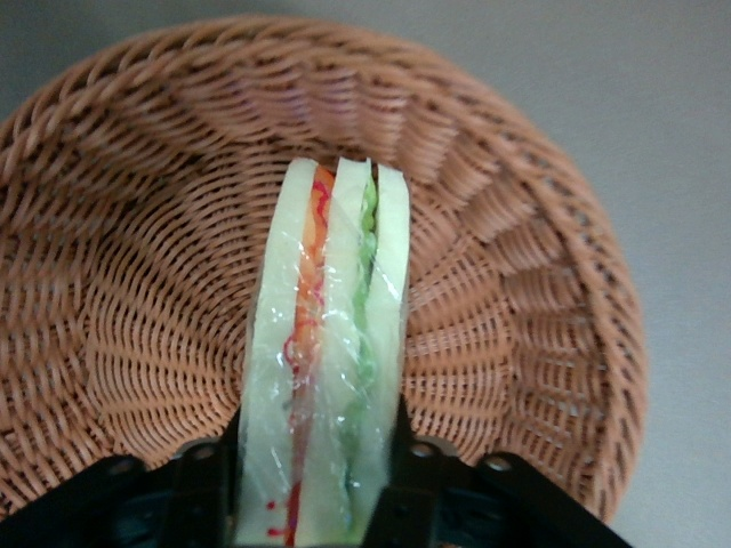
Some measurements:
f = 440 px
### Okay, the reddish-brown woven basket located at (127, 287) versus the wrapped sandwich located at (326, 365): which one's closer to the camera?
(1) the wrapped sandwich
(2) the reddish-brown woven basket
(1)

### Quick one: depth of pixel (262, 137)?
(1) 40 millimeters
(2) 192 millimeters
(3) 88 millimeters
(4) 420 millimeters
(2)

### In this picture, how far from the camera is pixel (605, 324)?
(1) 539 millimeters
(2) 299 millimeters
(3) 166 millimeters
(3)

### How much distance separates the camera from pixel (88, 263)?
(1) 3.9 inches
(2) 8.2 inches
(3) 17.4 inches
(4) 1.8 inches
(2)

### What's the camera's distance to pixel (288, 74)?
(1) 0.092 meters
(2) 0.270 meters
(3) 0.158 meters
(3)

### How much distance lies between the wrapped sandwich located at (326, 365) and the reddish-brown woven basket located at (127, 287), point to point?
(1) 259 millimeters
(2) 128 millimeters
(2)

